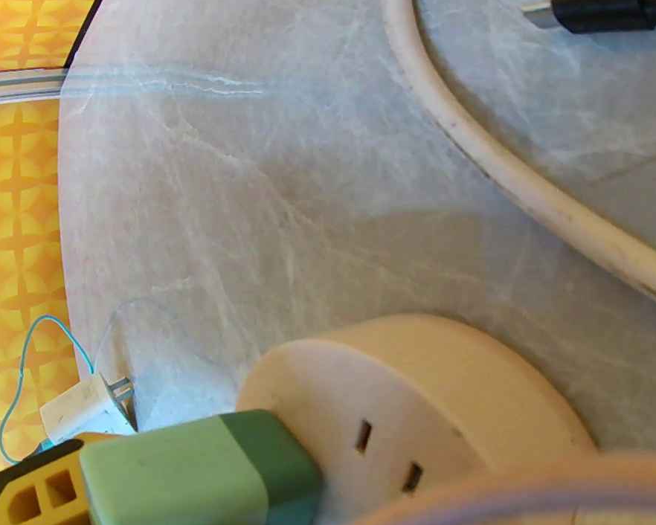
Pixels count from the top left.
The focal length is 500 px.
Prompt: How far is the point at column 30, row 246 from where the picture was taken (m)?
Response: about 0.544 m

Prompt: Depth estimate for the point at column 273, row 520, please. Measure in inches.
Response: about 3.5 in

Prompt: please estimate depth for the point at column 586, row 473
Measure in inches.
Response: about 2.6 in

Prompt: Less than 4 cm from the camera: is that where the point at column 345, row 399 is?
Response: no

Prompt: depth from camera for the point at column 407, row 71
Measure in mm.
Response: about 103 mm

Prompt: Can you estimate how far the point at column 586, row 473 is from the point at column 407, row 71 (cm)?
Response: about 8.7 cm

